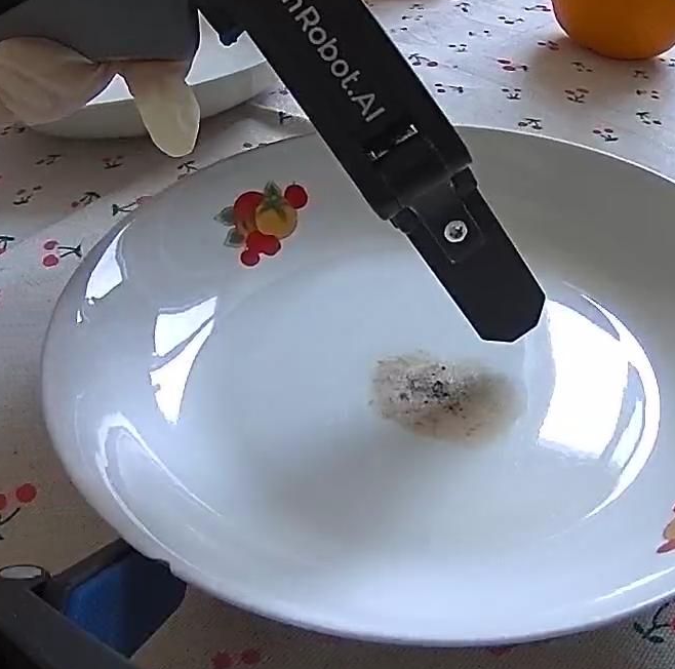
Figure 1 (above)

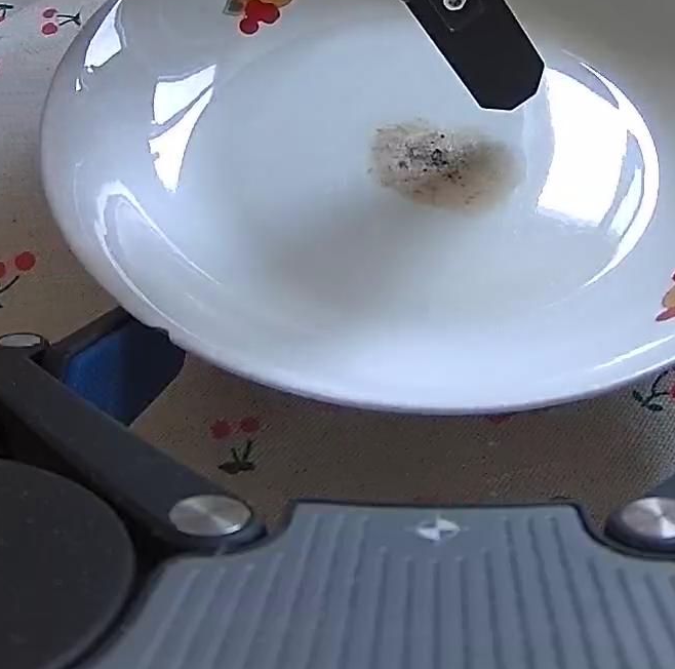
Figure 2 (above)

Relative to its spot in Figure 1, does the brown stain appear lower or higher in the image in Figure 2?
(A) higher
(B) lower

(A)

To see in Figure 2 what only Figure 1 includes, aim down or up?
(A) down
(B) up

(B)

